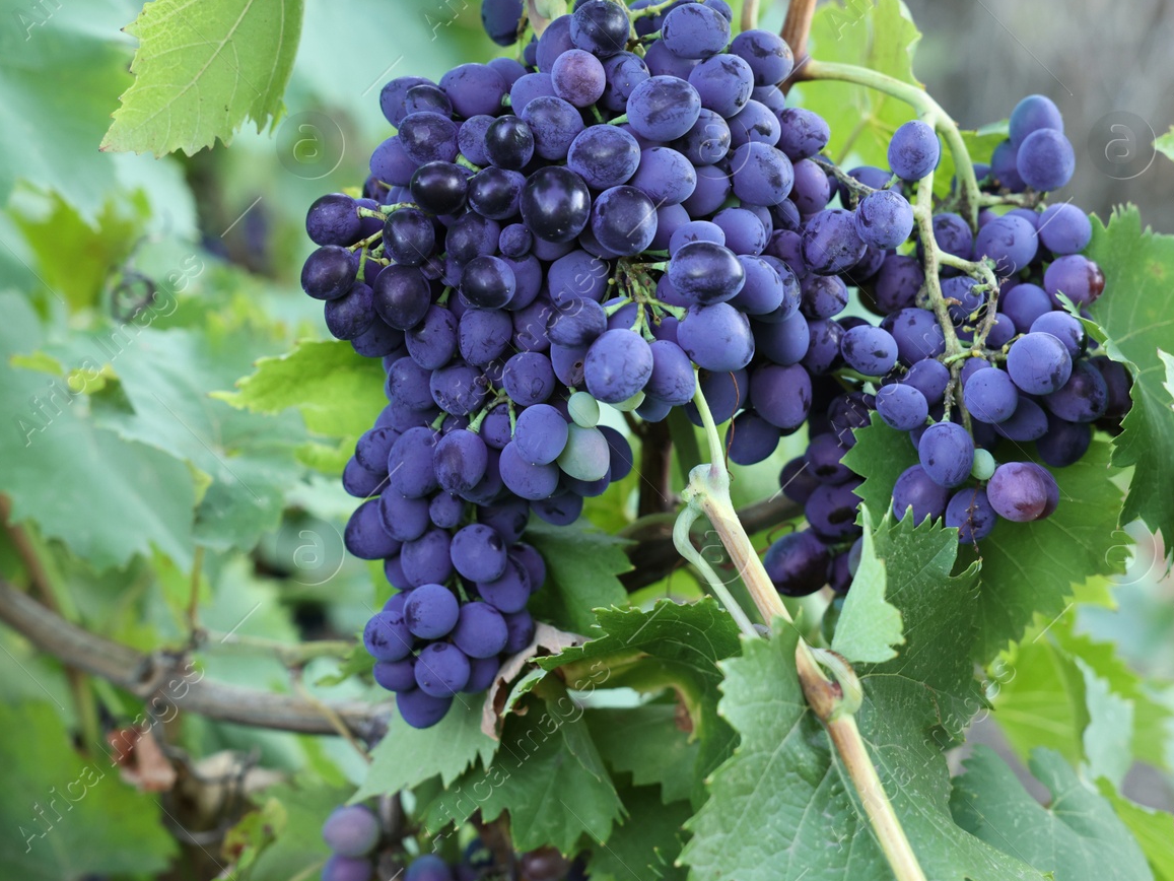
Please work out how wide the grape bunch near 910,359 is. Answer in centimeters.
8.6
